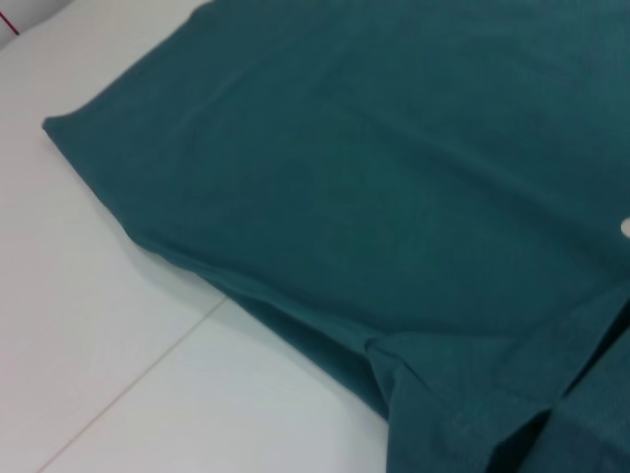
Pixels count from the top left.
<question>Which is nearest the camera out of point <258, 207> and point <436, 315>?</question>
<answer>Point <436, 315>, it seems.</answer>
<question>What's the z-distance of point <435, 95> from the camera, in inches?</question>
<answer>It's roughly 15.5 in from the lens.</answer>
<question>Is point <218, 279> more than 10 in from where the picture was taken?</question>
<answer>yes</answer>
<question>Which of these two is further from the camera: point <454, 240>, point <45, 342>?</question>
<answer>I think point <45, 342>.</answer>
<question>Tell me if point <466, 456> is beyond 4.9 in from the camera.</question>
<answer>yes</answer>
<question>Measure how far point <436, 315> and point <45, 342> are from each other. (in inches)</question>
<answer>Just about 10.3 in.</answer>
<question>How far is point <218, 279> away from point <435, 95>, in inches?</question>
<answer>That's roughly 7.3 in.</answer>
